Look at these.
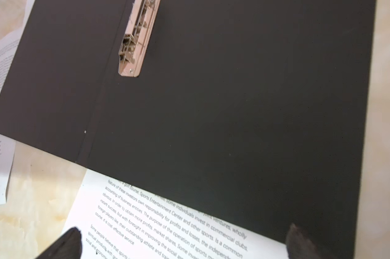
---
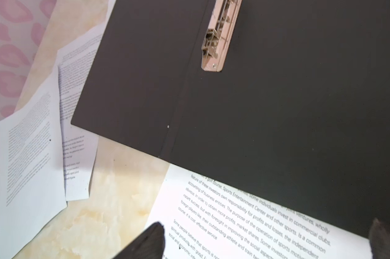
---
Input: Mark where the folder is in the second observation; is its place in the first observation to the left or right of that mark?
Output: left
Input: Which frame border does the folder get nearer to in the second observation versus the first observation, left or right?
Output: right
